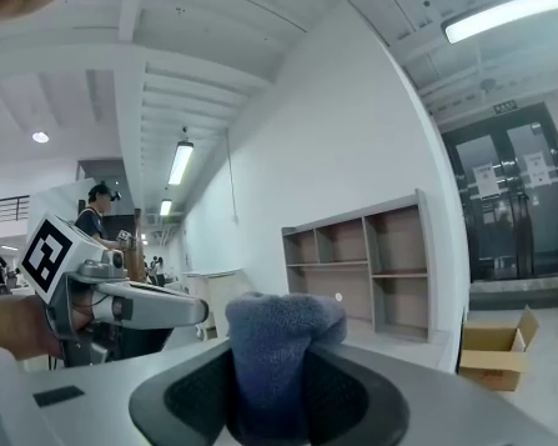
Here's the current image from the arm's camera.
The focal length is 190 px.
(1) depth of the point at <403, 339>
Solution: About 63.2 cm from the camera.
(2) Please tell me the depth of the point at <337, 280> as seen from the camera.
Solution: Close to 109.5 cm.
(3) How far away does the point at <242, 154> sit from the point where this was shot?
Solution: Maybe 206.6 cm.
